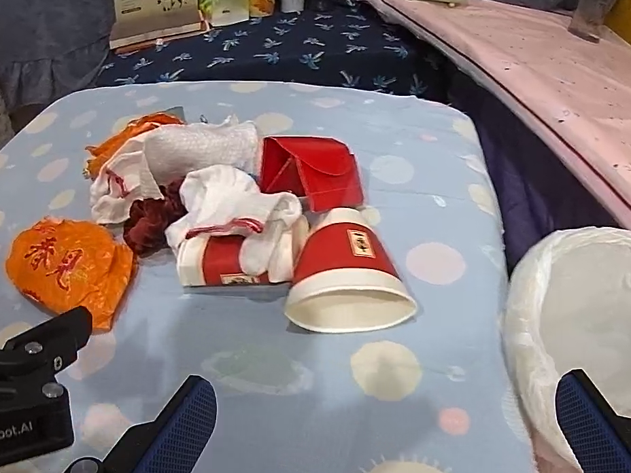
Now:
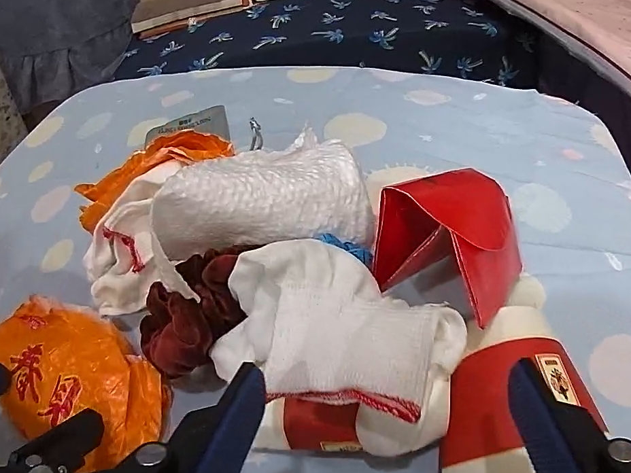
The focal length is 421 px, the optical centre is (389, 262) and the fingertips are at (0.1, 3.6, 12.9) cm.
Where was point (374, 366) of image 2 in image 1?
[245, 213]
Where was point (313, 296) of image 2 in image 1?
[223, 189]
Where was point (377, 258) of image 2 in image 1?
[261, 177]
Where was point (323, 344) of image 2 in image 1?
[224, 209]
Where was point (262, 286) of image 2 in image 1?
[198, 192]
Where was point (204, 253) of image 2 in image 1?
[167, 183]
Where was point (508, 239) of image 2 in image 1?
[348, 174]
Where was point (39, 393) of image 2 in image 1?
[50, 261]
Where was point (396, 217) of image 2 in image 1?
[272, 154]
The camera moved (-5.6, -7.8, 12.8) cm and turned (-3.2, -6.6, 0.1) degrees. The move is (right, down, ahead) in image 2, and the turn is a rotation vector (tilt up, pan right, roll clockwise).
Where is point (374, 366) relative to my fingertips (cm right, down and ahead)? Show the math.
Match in image 1: (245, 213)
Lens distortion: small
With the camera's turn undone = (245, 213) rotated by (3.2, 6.6, -0.1) degrees = (296, 191)
Shift in y = 191 − 366 = -175 px
Pixels from centre = 191 − 262 = -71 px
Depth = (focal length × move down − pixels from centre × move ahead) ÷ shift = (421 × (-7.8) − (-71) × 12.8) ÷ (-175) = (-3283.8 − (-908.8)) ÷ (-175) = -2375 ÷ (-175) = 13.6 cm
Right of the camera = (x − centre x) × depth ÷ focal length = (374 − 389) × 13.6 ÷ 421 = -0.5 cm
Down from the camera = (y − centre y) × depth ÷ focal length = (366 − 262) × 13.6 ÷ 421 = 3.4 cm
From the fingertips = (right, down, depth) − fingertips = (-0.5, 3.4, 13.6) − (0.1, 3.6, 12.9) = (-0.6, -0.2, 0.7) cm
If I closed now, would that point be between the fingertips? maybe
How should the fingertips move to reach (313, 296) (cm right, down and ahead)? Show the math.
Match in image 1: (223, 189)
Lens distortion: too large to triangulate
Estimated depth ≈ 15.2 cm
Right of the camera = (x − centre x) × depth ÷ focal length = (313 − 389) × 15.2 ÷ 421 = -2.7 cm
Down from the camera = (y − centre y) × depth ÷ focal length = (296 − 262) × 15.2 ÷ 421 = 1.2 cm
From the fingertips = (right, down, depth) − fingertips = (-2.7, 1.2, 15.2) − (0.1, 3.6, 12.9) = (-2.8, -2.4, 2.3) cm
If I closed now, would that point be between the fingertips? no
